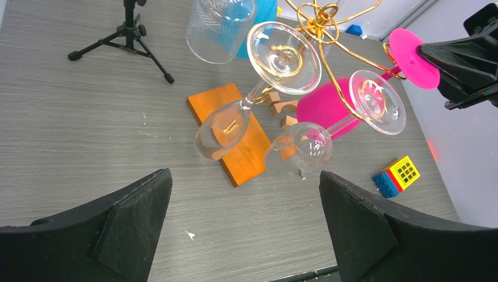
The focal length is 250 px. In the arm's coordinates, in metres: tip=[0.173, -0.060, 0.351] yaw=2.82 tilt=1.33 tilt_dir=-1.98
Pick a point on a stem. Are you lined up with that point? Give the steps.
Stem: pixel (248, 101)
Going straight down, the gripper lands at: (174, 231)
Error right in the image: about 0.032 m
Error up in the image: about 0.106 m
Image right, in the arm's axes = (cos(yaw), sin(yaw)) = (cos(2.82), sin(2.82)) = (-0.949, 0.316)
Image up, in the arm's axes = (-sin(yaw), cos(yaw)) = (-0.316, -0.949)
Move = error right * image right + error up * image up = 0.032 * (-0.949, 0.316) + 0.106 * (-0.316, -0.949) = (-0.064, -0.090) m
Goal = tip + move = (0.173, -0.060) + (-0.064, -0.090) = (0.109, -0.150) m
Length of the move = sqrt((-0.064)^2 + (-0.090)^2) = 0.110 m
Lined up (within 0.02 m)? 0.110 >= 0.02, so no
